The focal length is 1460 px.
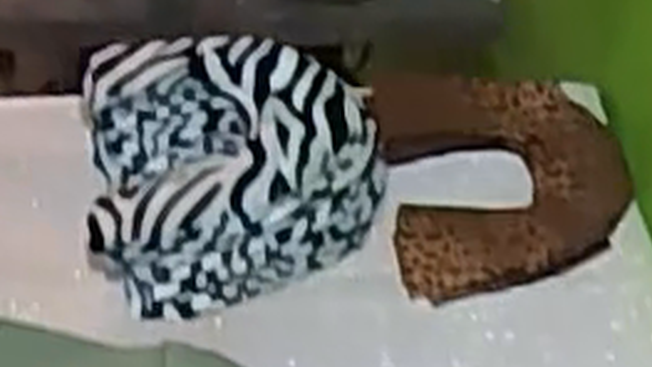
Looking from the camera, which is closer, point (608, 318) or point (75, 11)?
point (608, 318)

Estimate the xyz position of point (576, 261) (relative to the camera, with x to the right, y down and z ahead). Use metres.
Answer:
(0.153, 0.048, 0.908)

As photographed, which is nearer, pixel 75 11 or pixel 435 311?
pixel 435 311

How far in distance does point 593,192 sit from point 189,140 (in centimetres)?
25.8

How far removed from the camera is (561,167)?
93.7cm

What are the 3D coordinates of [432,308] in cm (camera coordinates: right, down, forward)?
(6.4, 7.5, 88.0)

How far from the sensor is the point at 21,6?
0.978 m

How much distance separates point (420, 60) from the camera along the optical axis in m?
1.067

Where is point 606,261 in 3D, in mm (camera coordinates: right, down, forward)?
(172, 48, 910)

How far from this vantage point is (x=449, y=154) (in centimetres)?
94.1

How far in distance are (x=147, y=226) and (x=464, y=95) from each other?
250 millimetres

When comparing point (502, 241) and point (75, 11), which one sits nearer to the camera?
point (502, 241)

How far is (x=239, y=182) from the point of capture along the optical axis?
0.840m

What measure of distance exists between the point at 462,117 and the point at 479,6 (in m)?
0.160

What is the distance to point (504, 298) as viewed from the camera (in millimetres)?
890

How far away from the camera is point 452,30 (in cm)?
107.5

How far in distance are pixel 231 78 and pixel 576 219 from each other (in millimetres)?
232

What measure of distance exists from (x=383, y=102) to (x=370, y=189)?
97mm

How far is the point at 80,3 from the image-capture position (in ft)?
3.285

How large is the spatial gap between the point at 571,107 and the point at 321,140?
0.190m

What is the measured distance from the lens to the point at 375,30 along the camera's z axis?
1059 mm
